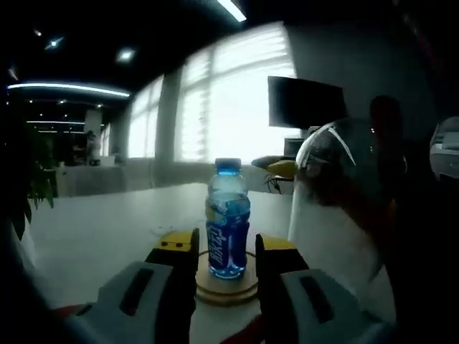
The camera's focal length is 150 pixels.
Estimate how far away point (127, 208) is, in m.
0.539
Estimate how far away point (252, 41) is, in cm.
147.9
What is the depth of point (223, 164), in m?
0.219
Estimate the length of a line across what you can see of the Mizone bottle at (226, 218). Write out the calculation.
Real size ~ 6.5 cm
Endpoints: (206, 218), (249, 218)
Size in pixels = 249 - 206 = 43 px
